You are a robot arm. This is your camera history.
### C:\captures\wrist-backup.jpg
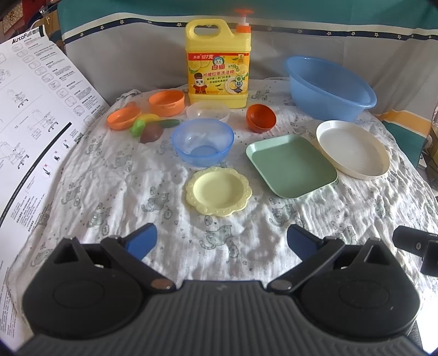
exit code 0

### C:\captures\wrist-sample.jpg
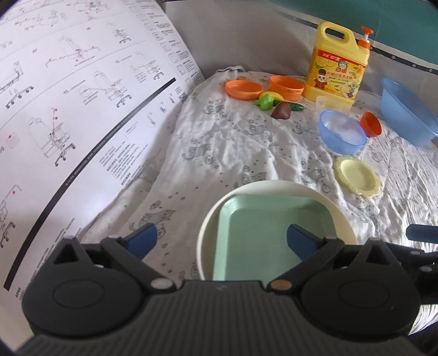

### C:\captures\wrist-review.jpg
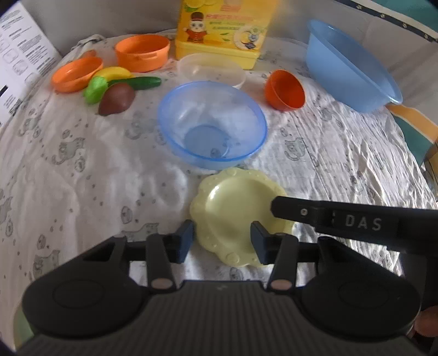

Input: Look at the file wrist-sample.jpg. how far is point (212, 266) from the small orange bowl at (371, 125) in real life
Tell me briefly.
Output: approx 48.5 cm
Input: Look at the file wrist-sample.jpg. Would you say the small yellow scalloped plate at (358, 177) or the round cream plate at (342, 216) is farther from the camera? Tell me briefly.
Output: The small yellow scalloped plate is further.
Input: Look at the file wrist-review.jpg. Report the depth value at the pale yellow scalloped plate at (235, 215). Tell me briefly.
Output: I'd estimate 18.3 cm.
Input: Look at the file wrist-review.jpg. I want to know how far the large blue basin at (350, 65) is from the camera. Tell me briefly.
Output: 25.8 cm.
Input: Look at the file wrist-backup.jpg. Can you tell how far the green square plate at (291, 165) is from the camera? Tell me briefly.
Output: Approximately 35.5 cm.
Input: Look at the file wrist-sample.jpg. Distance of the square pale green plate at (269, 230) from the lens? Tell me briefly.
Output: Estimated at 22.8 cm.
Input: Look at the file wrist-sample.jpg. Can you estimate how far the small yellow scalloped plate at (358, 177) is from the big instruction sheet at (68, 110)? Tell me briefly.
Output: My estimate is 48.8 cm.
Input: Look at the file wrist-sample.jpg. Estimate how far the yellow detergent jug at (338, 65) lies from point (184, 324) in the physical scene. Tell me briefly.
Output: About 55.7 cm, straight-line.
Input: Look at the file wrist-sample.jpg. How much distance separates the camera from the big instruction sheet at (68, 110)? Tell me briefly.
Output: Roughly 23.4 cm from the viewpoint.
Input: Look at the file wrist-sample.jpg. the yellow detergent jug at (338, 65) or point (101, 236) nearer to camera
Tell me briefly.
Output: Point (101, 236) is nearer.
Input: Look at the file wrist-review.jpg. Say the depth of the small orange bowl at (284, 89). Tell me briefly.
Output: Roughly 28.1 cm.
